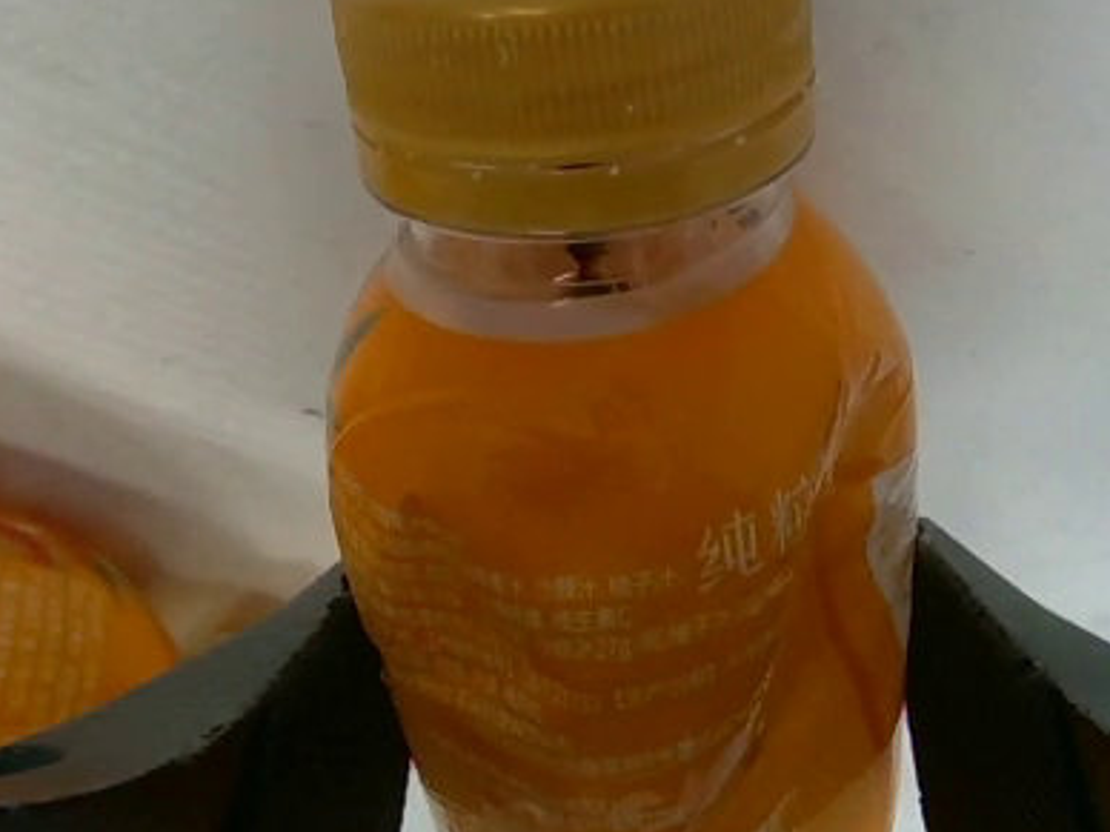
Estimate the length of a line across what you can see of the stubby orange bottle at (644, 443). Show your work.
Physical size: about 5.6 cm
Edges: (327, 443), (914, 443)
Apparent size = 914 - 327 = 587 px
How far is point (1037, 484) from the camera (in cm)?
17.4
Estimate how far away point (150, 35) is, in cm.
11.3
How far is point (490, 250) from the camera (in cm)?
9.2
